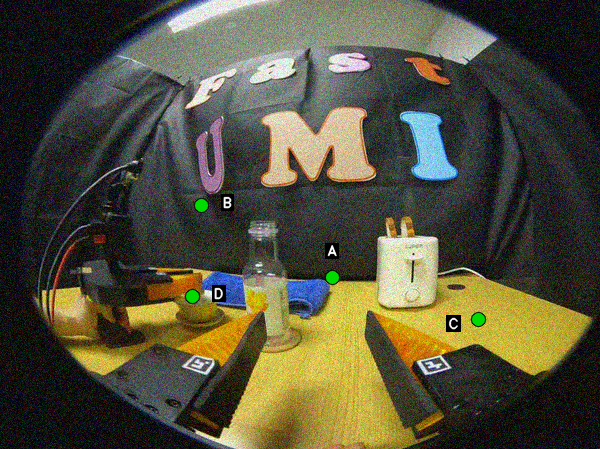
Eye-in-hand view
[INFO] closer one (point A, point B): Point A.
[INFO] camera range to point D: 0.302 m.
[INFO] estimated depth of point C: 0.214 m.
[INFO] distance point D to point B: 0.567 m.
